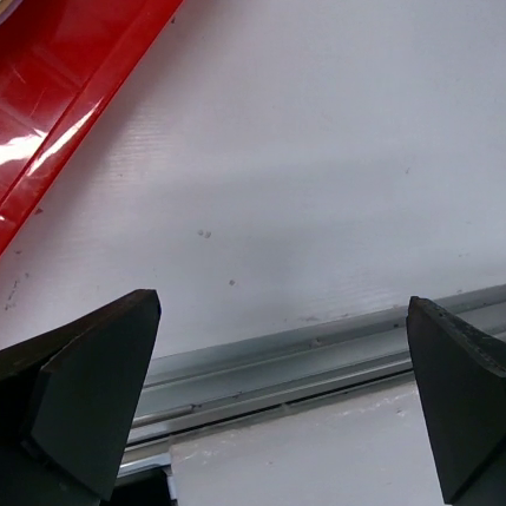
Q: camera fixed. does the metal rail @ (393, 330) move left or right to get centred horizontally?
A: left
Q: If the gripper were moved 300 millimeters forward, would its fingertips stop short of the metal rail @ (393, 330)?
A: no
